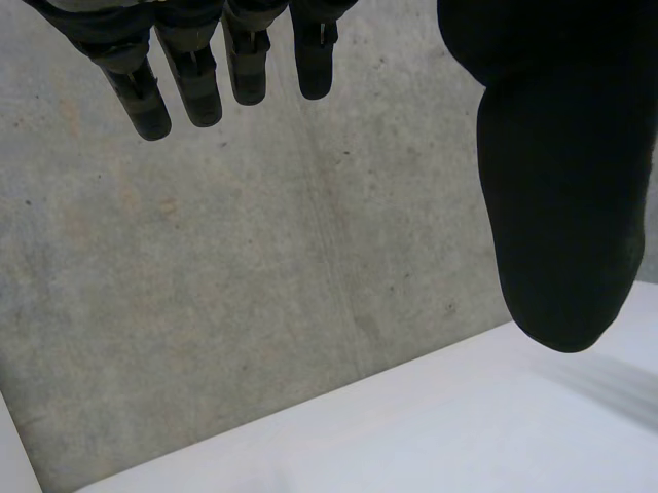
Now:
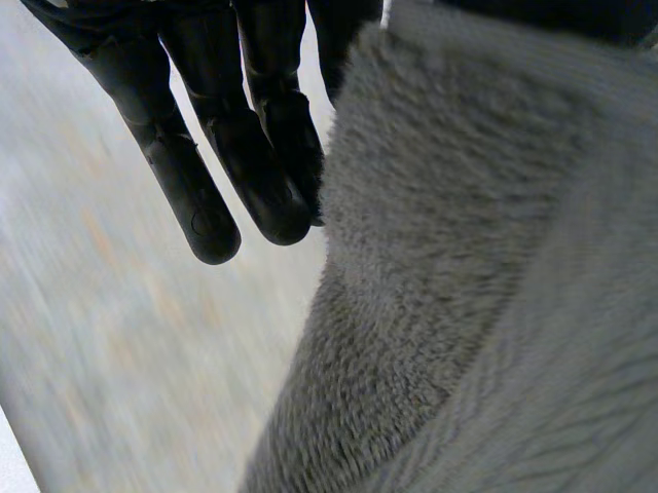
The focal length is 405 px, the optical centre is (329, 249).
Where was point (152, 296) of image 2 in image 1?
[115, 182]
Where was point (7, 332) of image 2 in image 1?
out of view
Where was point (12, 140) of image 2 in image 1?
out of view
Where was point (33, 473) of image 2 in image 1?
out of view
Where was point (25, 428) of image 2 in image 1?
out of view
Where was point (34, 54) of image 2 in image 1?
out of view
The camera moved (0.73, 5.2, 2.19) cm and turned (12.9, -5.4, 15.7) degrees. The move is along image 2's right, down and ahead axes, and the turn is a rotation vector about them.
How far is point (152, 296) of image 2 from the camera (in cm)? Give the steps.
Same point in image 1: (115, 182)
Lens distortion: small
Corrected for the turn = (115, 182) rotated by (-12.9, 5.4, -15.7) degrees = (163, 326)
Disparity in y = 326 − 296 = 30 px
Pixels from centre = 326 − 249 = 77 px
Depth = (focal length × move down − pixels from centre × move ahead) ÷ disparity = (405 × 5.2 − 77 × 2.19) ÷ 30 = (2106 − 168.63) ÷ 30 = 1937.37 ÷ 30 = 64.6 cm
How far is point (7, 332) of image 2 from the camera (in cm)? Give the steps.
Same point in image 1: out of view, so can't triangulate
Estimated depth ≈ 60.5 cm
